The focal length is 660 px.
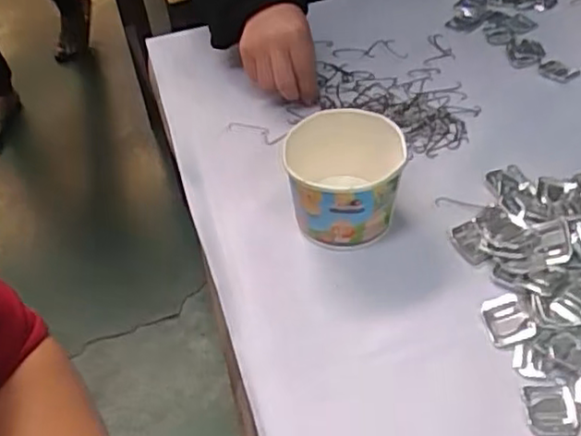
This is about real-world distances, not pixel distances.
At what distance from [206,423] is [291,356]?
0.873 m

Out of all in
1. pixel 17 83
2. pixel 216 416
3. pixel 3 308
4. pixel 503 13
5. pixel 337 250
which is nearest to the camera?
pixel 3 308

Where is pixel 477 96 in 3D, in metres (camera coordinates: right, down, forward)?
(0.187, -0.122, 0.664)

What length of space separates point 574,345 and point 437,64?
360mm

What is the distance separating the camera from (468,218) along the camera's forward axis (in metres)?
0.533

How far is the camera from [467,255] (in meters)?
0.508

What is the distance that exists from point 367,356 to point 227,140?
0.867 ft

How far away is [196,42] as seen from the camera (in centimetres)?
74.4

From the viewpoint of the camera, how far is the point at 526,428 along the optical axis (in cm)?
41.0

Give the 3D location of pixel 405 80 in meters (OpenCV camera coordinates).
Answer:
(0.120, -0.142, 0.686)

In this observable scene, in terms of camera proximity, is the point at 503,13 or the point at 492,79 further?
the point at 503,13

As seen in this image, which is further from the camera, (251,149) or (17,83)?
(17,83)

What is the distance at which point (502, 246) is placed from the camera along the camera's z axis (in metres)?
0.501

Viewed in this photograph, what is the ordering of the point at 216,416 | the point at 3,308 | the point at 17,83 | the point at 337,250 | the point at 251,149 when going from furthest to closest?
the point at 17,83, the point at 216,416, the point at 251,149, the point at 337,250, the point at 3,308

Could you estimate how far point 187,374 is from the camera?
1.404 metres

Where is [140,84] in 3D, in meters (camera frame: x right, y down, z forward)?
(-0.466, -0.416, 2.055)

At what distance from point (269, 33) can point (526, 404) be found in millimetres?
388

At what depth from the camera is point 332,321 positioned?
0.483 metres

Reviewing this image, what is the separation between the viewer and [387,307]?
485 millimetres

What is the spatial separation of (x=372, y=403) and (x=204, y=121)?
1.113 feet

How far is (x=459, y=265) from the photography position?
0.506 metres

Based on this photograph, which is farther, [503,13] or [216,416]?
[216,416]

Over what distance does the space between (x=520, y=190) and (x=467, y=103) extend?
0.463 feet
